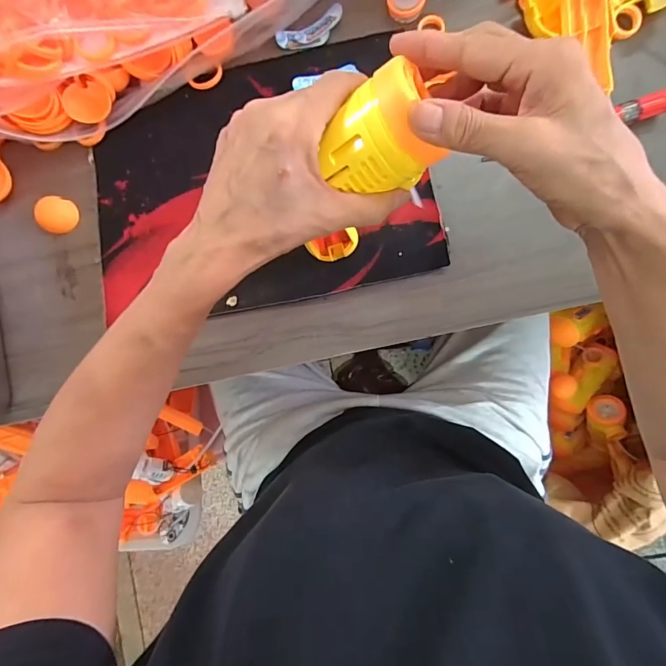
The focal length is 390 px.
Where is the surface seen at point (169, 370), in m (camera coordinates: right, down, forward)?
(-0.105, 0.024, 0.253)

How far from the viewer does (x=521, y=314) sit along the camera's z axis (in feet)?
1.11

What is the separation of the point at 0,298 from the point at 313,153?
36.2 cm

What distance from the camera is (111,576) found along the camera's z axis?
0.795 ft

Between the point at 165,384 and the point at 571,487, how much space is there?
72.3 centimetres

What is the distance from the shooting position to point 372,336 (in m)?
0.36

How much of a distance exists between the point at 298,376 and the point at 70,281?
276mm

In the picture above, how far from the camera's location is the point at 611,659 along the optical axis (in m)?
0.16

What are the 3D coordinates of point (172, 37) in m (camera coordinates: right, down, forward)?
(-0.143, -0.264, 0.349)

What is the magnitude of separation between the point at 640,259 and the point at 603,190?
48 millimetres

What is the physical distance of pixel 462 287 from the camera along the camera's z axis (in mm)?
352

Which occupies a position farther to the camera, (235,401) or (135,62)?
(235,401)

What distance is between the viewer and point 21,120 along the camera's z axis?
0.35m

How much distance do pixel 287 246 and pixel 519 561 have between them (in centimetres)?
20.8

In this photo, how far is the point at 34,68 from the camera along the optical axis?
13.07 inches

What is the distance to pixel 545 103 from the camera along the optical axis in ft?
0.60

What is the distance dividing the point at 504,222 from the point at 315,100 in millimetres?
206

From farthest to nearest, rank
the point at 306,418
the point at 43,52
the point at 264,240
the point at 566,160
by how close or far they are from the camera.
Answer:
the point at 306,418, the point at 43,52, the point at 264,240, the point at 566,160

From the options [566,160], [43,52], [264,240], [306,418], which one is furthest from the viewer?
[306,418]

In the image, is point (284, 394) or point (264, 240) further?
point (284, 394)

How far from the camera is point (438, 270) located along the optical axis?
355 millimetres

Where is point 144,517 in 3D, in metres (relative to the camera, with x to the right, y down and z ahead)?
(-0.277, 0.270, 0.580)
